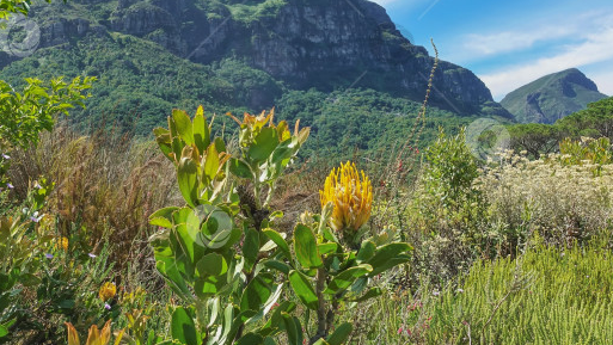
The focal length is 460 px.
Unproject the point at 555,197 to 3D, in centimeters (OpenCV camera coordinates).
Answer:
(287, 28, 558)

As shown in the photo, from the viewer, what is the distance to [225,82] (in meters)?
64.6

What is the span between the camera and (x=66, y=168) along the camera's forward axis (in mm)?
3494

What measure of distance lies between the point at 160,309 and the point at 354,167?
1.81 metres

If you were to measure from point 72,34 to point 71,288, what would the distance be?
64101mm

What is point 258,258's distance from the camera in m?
0.69

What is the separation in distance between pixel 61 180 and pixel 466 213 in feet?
13.1

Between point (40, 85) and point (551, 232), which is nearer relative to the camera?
point (40, 85)

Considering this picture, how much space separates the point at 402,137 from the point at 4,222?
6.31 m

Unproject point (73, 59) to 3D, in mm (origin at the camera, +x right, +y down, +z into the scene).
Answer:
(-26007, -12652, 49432)

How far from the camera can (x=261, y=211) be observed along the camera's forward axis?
2.29 ft

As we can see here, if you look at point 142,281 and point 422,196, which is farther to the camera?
point 422,196

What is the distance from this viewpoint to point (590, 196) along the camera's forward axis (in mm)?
5611

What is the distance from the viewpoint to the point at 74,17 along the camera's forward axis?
193 feet

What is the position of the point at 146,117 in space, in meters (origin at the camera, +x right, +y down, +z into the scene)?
(-11.64, -4.00, 32.67)

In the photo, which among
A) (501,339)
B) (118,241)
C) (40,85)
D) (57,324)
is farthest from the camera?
(118,241)

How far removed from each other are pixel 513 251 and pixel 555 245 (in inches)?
15.8

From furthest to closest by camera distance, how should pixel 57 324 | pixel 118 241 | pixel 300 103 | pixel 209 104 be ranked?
pixel 300 103 > pixel 209 104 > pixel 118 241 > pixel 57 324

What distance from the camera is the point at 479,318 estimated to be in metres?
2.82

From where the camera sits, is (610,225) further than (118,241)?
Yes

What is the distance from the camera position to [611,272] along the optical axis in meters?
3.91

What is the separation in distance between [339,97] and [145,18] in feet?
112

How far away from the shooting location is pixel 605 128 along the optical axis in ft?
97.1
